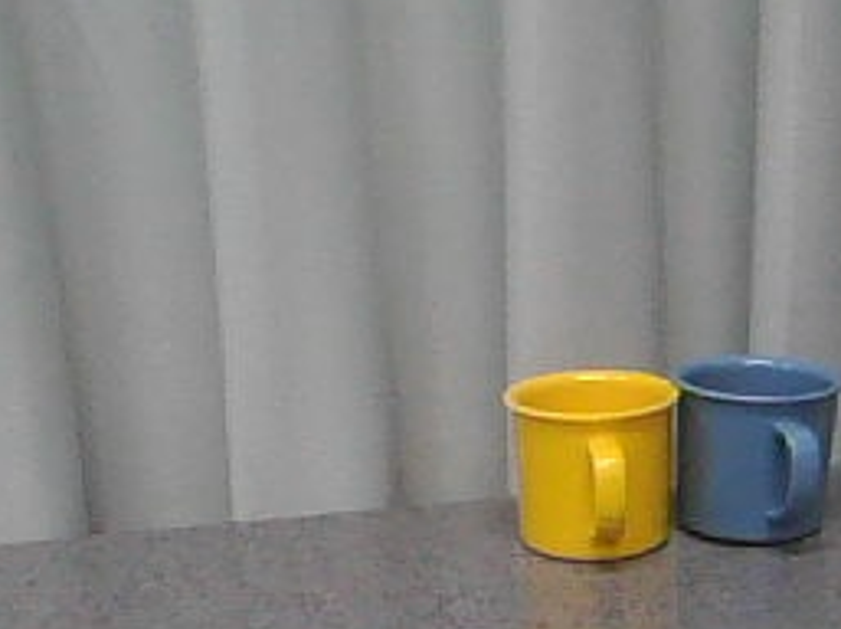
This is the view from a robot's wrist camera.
Give your best guess for how wide the yellow mug at (593, 427) is. Answer in cm.
Answer:
6.5
Guess how far the blue mug at (754, 417) is from the lens. Answer in cm.
Answer:
68.0
Not the length, the width: how wide is the blue mug at (754, 417), in cm?
Answer:
6.7
Work out how far the yellow mug at (593, 427) is from the camera's viewpoint. Answer in cm.
Answer:
66.4
